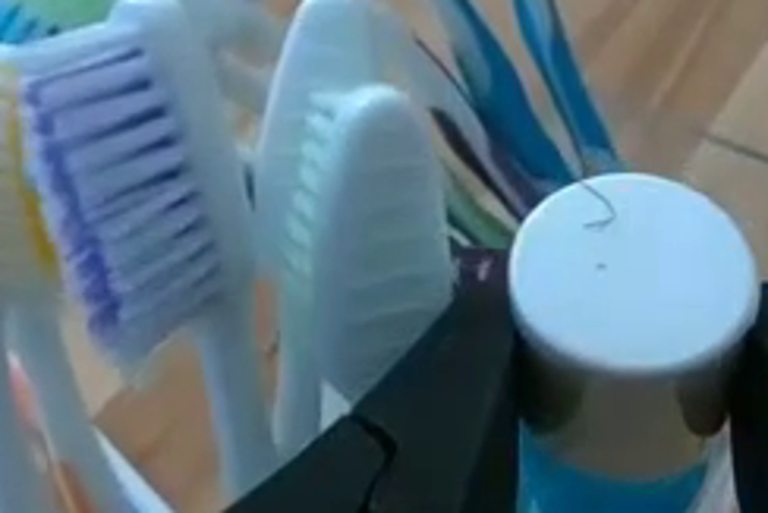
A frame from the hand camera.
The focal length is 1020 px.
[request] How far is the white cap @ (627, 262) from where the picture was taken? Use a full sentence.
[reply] The range from the camera to the white cap @ (627, 262) is 0.092 m.
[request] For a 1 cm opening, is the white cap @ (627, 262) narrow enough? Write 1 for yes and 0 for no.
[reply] 0
